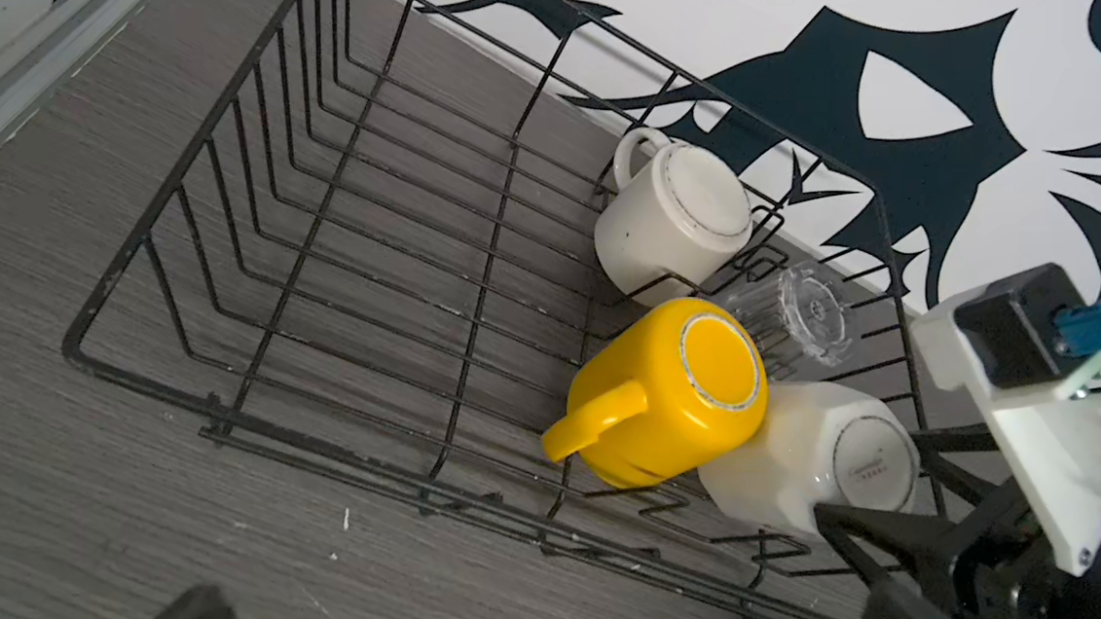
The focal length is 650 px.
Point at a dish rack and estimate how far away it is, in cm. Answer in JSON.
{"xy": [363, 289], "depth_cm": 40.1}
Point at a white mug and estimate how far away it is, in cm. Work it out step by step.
Position in the image: (675, 220)
Edges: (612, 200), (735, 252)
Size in pixels = √((735 − 612)² + (252 − 200)²) = 134 px
True size ≈ 8.9 cm
Depth = focal length × true size ÷ size in pixels = 650 × 8.9 ÷ 134 = 43.2 cm
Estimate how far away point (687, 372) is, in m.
0.322
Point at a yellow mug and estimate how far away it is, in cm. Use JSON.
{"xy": [668, 398], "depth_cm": 31.8}
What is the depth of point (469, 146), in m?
0.501
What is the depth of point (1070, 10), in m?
0.494
